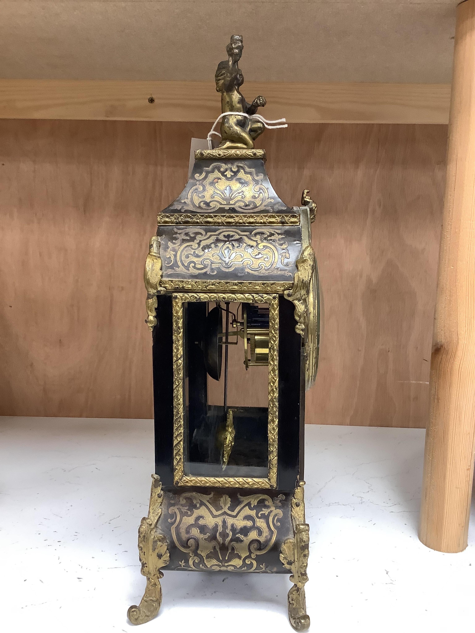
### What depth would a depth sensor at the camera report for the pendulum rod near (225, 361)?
660 millimetres.

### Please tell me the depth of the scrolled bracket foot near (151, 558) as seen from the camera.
599 millimetres.

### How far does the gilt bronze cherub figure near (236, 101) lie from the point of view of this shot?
627 millimetres.

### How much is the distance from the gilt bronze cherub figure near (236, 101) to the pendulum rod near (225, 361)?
210 millimetres.

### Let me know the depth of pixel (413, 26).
690 millimetres.

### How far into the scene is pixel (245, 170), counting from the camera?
615 millimetres.

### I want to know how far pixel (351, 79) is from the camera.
841 millimetres.

